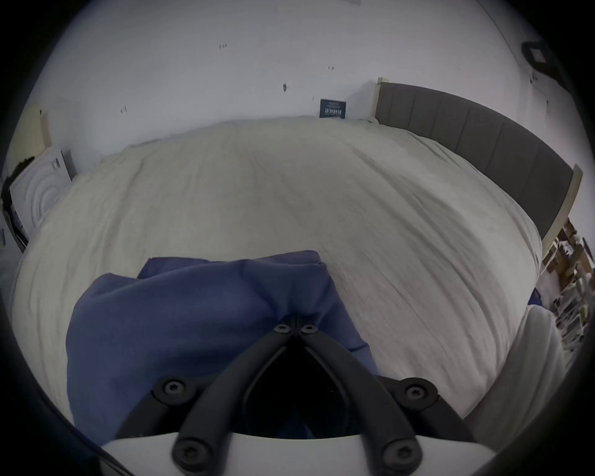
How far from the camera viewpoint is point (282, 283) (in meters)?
0.121

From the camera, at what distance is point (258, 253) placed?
16.4 cm

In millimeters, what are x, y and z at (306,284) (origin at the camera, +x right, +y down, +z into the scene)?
(6, 32, 122)

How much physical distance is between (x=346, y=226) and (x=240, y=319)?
0.479 feet

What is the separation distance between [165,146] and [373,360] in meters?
0.761

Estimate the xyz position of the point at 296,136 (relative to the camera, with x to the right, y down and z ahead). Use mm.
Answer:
(-4, -281, 433)

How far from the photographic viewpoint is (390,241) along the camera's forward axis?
0.183 meters

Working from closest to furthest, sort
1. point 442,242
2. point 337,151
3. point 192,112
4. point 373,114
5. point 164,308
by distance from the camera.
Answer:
1. point 164,308
2. point 442,242
3. point 337,151
4. point 192,112
5. point 373,114

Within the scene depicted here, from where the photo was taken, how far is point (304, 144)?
1.258ft

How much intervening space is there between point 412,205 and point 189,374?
0.332 meters

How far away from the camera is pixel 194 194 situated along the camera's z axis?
0.737ft

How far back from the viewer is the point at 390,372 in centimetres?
9.3

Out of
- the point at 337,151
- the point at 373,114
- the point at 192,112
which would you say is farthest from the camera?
the point at 373,114

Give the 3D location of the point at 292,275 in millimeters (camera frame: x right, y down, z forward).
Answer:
(-4, 26, 124)

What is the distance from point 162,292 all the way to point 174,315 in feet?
0.068

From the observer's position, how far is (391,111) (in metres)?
0.744

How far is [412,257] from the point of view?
16.8cm

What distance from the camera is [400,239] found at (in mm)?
186

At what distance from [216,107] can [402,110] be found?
1015mm

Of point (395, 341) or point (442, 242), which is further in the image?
point (442, 242)

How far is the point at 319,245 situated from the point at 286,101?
104.0cm

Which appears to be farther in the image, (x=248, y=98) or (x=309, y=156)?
(x=248, y=98)
